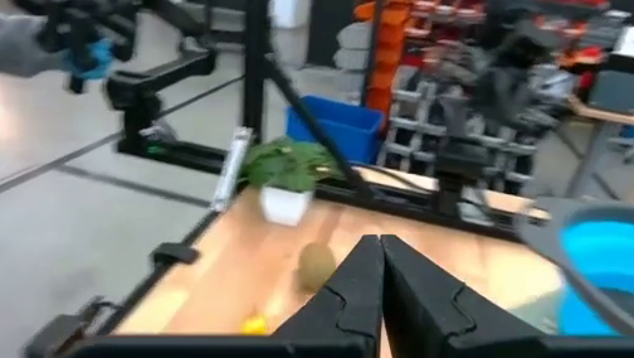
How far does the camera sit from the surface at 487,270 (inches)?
23.9 inches or so.

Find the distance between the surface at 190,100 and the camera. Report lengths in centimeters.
Somewhere near 343.9 centimeters.

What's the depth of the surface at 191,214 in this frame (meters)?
Close to 2.120 meters.

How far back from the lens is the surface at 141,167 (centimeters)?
Looks like 251.6 centimeters.

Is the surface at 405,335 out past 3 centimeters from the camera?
yep

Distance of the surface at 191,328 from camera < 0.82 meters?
yep

